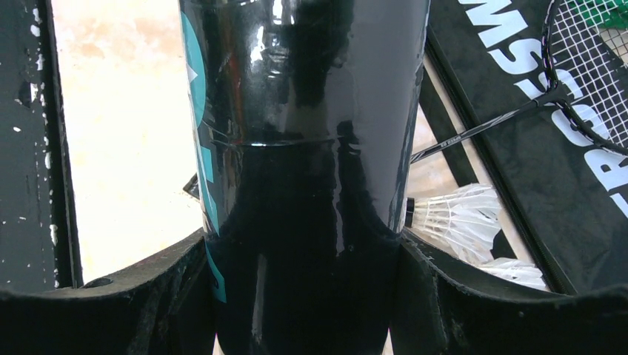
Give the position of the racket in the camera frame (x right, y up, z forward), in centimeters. [26.4, 14.3, 30.9]
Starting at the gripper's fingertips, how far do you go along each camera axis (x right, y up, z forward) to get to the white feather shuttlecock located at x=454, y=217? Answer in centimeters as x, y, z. [11.3, -0.9, 10.1]
